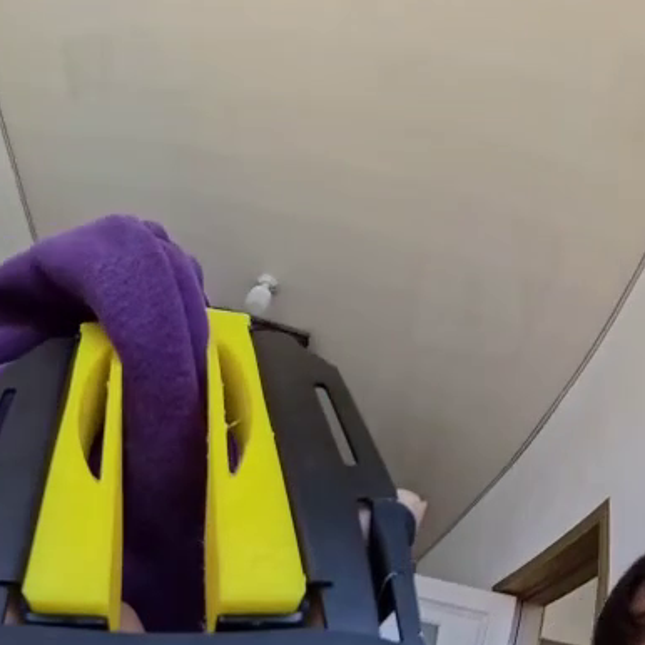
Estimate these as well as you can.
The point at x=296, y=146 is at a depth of 180 cm.
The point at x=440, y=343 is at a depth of 223 cm.
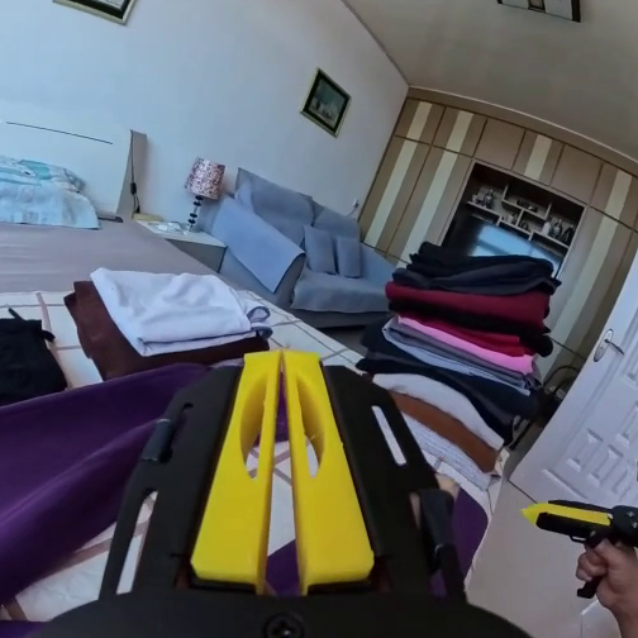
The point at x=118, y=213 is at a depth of 170 cm.
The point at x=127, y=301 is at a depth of 46 cm.
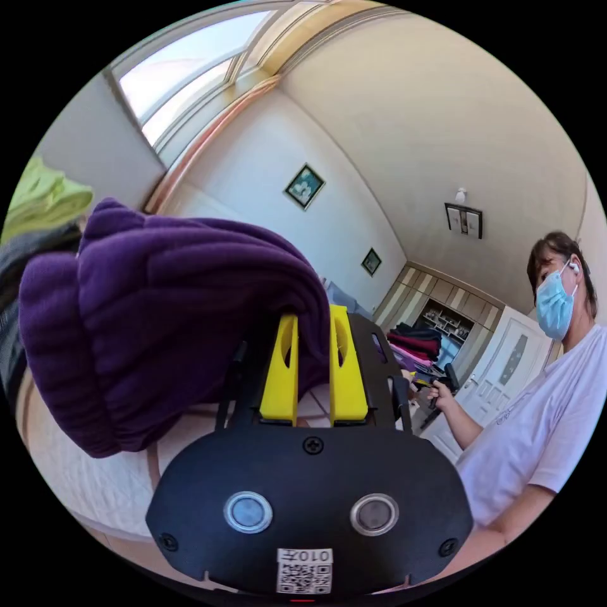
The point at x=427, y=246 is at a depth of 291 cm.
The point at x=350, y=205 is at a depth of 246 cm.
